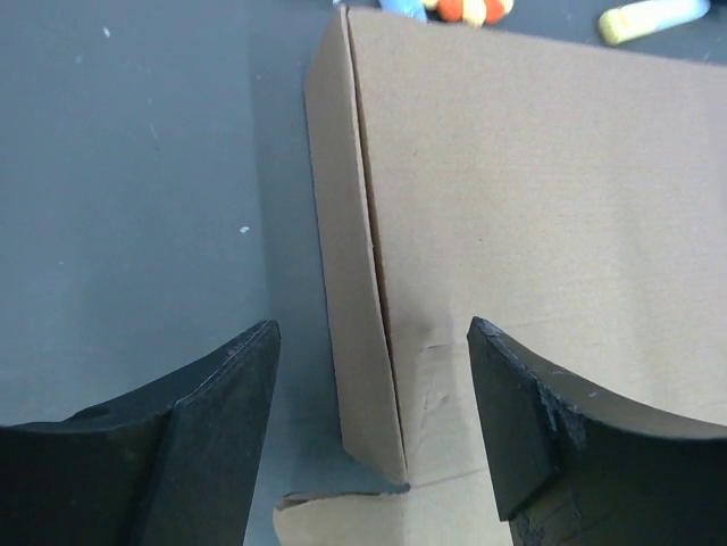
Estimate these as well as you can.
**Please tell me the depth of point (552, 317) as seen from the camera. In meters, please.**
0.185 meters

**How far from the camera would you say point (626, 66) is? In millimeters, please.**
226 millimeters

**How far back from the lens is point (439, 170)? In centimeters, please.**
17.5 centimeters

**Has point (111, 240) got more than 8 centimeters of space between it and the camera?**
yes

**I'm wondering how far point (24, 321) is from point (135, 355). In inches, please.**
1.6 inches

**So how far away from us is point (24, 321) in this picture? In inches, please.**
6.7 inches

